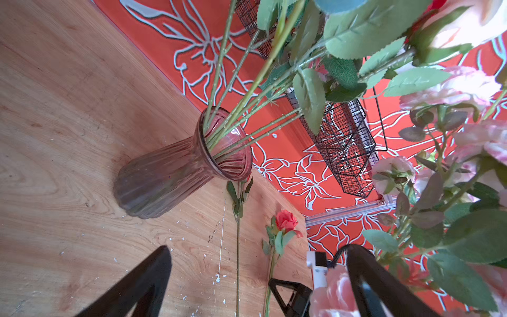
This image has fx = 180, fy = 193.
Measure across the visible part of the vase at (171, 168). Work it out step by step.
Physical span ≈ 21.7 cm
Edge pixels: (114, 193), (243, 137)
Span in pixels = √((243 - 114)² + (193 - 137)²) = 141 px
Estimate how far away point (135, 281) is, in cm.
7.2
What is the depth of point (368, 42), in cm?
13.3
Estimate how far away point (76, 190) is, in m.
0.253
